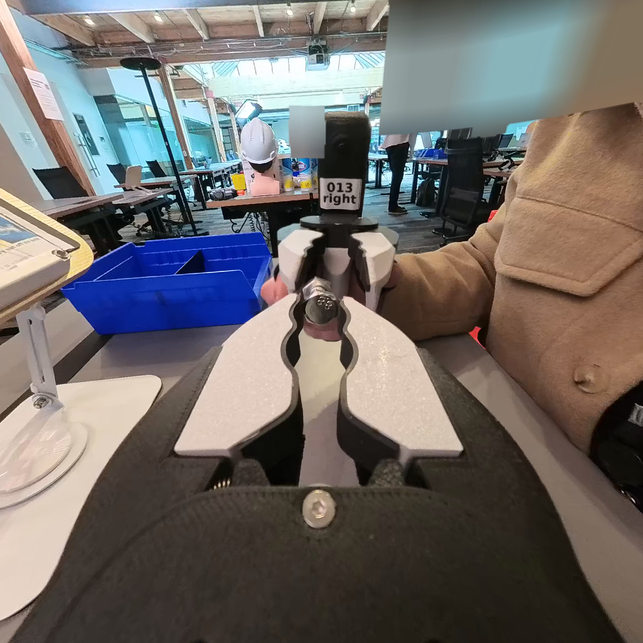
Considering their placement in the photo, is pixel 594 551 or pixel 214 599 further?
pixel 594 551

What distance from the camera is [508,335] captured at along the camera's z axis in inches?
12.34

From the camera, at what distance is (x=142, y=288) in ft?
1.320

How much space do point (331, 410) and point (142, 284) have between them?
13.00 inches

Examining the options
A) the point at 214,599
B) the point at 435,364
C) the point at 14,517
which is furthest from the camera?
the point at 14,517

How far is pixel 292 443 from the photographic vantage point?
0.077m

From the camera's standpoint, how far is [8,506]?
232mm

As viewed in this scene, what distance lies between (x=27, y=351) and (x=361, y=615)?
39.3 cm

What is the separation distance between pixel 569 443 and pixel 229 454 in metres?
0.327

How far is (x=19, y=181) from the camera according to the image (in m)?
4.865

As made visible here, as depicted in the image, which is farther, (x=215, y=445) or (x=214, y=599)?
(x=215, y=445)

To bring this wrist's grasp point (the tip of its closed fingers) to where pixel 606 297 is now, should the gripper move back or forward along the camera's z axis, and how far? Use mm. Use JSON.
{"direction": "forward", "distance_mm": 76}

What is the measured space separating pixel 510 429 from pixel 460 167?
2.681 m

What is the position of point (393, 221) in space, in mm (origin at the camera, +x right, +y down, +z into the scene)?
(1046, -1450, 3926)

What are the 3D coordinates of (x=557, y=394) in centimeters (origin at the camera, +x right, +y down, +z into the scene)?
(21.9, 6.8, 25.0)

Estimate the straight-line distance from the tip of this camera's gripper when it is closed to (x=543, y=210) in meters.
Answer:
0.262

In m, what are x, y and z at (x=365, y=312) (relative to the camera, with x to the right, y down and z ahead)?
(0.018, -0.004, 0.112)

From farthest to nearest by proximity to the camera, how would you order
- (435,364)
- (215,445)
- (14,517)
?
(14,517) > (435,364) > (215,445)

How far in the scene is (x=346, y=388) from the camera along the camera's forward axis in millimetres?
78

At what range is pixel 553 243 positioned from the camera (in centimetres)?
24.9

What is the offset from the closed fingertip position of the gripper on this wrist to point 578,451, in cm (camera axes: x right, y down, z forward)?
(23.3, 12.8, 10.2)

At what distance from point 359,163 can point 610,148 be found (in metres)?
0.201

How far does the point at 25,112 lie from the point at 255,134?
659.7 centimetres

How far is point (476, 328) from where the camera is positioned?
422mm

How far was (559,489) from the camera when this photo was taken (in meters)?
0.220

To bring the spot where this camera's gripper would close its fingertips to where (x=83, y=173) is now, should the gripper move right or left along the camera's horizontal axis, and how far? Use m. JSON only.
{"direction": "left", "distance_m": 3.078}

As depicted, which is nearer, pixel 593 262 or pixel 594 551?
pixel 594 551
